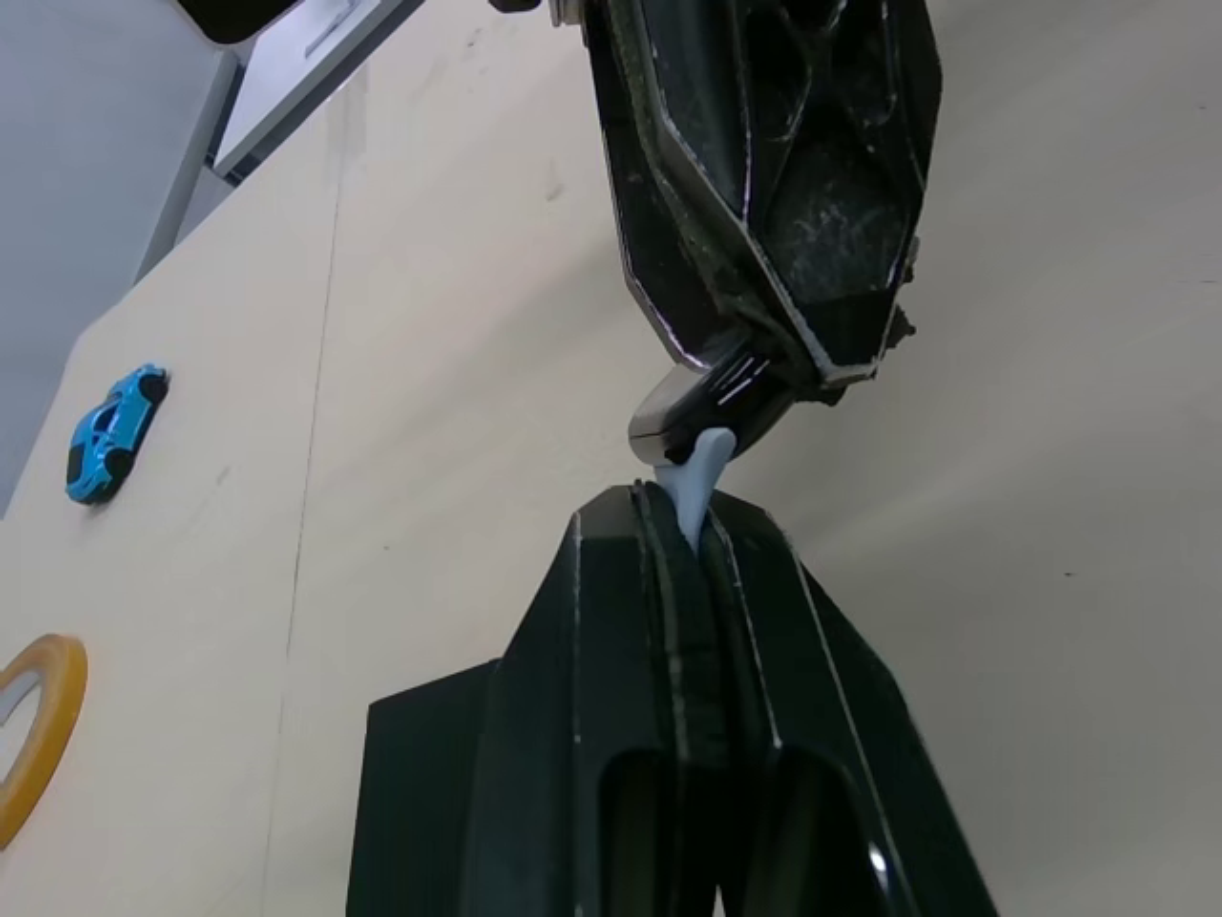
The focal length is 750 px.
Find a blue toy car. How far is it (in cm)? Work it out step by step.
Pixel: (107, 438)
Opposite edges: (79, 501), (141, 367)
Size in the image = sqrt((141 - 79)^2 + (501 - 367)^2) = 148 px
Actual size ≈ 9.4 cm
Distance from the camera = focal length * actual size / size in the image = 750 * 9.4 / 148 = 47.6 cm
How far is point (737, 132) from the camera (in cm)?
6.6
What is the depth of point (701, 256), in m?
0.072
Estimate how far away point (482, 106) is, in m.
0.403
